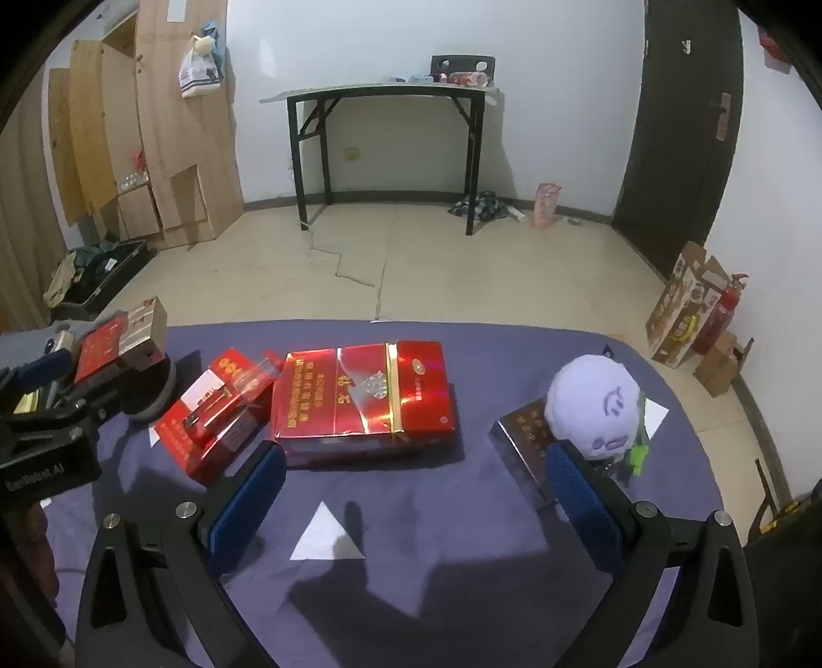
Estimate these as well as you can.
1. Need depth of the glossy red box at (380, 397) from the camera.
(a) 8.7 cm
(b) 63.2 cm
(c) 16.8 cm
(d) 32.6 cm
c
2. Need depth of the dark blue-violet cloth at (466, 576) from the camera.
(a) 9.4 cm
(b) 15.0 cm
b
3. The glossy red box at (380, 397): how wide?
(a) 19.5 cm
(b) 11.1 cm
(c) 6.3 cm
c
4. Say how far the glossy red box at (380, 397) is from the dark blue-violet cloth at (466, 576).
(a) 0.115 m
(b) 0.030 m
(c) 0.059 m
a
